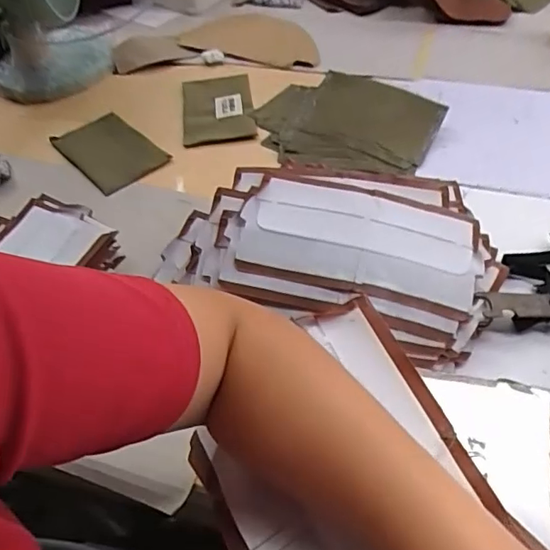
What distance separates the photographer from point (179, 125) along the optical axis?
86.0cm

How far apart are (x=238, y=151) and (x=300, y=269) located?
0.350 meters

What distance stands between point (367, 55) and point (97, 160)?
0.573 m

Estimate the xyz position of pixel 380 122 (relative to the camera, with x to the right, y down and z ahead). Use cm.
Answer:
(14.8, -21.3, 74.6)

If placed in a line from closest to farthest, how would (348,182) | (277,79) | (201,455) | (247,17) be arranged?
(201,455) → (348,182) → (277,79) → (247,17)

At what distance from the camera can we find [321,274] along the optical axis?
1.714 ft

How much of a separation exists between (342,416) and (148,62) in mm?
880

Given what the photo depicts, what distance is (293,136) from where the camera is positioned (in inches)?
31.72

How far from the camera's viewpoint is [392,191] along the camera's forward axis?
1.904ft

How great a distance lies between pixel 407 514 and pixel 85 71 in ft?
3.077

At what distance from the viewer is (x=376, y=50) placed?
1046 mm

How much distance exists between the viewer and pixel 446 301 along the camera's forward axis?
0.505 metres

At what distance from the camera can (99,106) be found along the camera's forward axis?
911 mm

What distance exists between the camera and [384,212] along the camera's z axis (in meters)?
0.565

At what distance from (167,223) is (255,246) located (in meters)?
0.227

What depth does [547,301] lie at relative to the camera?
1.750 feet

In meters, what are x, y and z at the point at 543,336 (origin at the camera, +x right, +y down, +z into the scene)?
(0.265, 0.060, 0.528)

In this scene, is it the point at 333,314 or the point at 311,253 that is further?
the point at 311,253

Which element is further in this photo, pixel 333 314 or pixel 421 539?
pixel 333 314

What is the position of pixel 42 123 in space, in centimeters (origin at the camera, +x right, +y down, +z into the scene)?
(-38.2, -25.0, 89.2)

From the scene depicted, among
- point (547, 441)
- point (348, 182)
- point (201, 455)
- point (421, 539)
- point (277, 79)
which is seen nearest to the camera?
point (421, 539)

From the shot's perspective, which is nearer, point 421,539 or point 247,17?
point 421,539

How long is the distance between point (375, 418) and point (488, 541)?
7.5 cm
